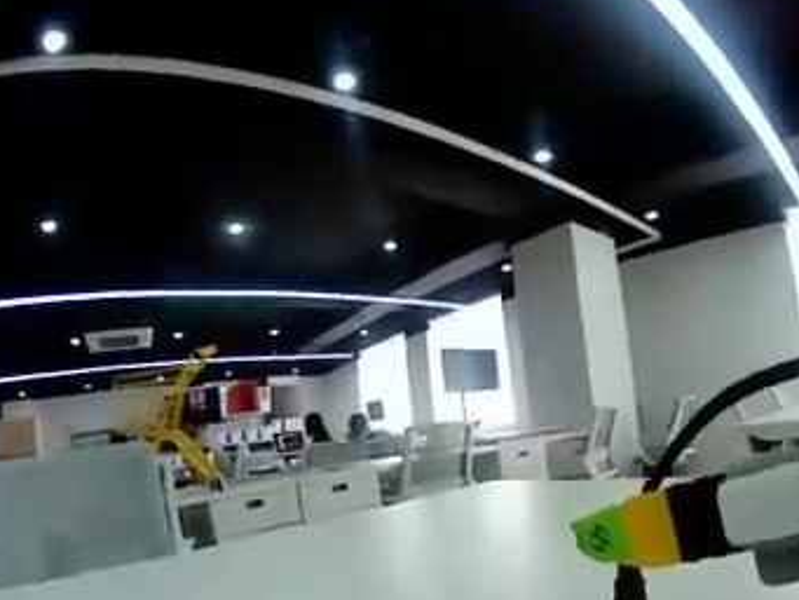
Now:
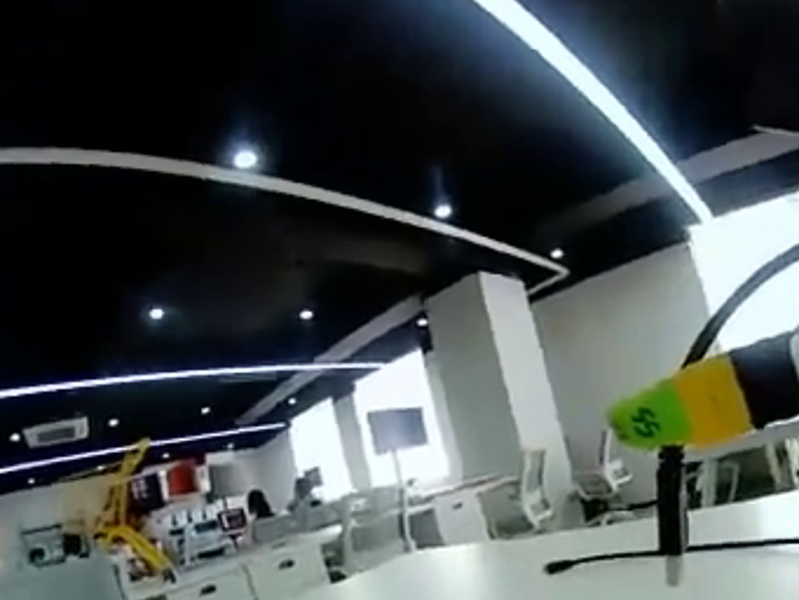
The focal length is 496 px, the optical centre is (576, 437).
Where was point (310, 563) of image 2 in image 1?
[364, 489]
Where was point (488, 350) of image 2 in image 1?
[571, 304]
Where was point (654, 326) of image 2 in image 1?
[740, 303]
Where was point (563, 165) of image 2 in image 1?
[668, 126]
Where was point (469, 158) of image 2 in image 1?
[575, 107]
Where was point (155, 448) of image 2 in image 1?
[218, 365]
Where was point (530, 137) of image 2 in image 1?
[638, 93]
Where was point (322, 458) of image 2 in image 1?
[387, 391]
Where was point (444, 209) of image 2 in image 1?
[542, 156]
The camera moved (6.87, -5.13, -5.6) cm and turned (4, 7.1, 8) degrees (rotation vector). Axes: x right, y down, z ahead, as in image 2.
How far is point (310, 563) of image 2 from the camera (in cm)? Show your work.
Same point in image 1: (364, 489)
Lens distortion: too large to triangulate
Estimated depth ≈ 203.0 cm
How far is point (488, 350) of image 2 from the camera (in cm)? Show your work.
Same point in image 1: (571, 304)
Lens distortion: small
With the camera's turn undone = (571, 304) rotated by (-4, -7.1, -8) degrees = (494, 345)
Parallax in x = 494 - 488 = 6 px, too small to triangulate
Estimated depth ≈ 432.6 cm
